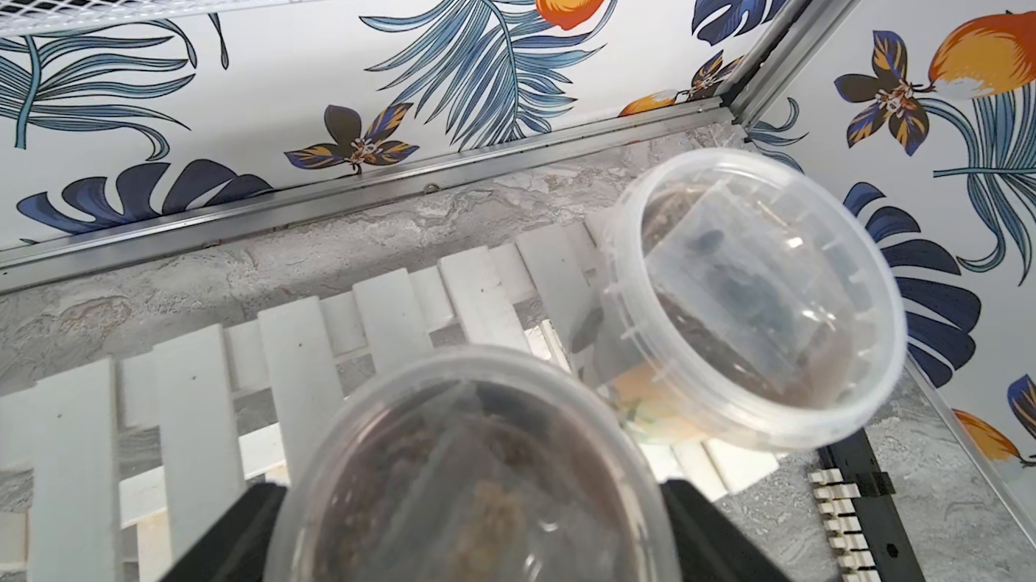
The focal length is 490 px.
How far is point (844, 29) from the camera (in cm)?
56.2
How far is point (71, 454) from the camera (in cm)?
13.5
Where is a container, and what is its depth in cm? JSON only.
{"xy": [740, 338], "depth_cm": 11.2}
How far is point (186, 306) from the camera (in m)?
0.432
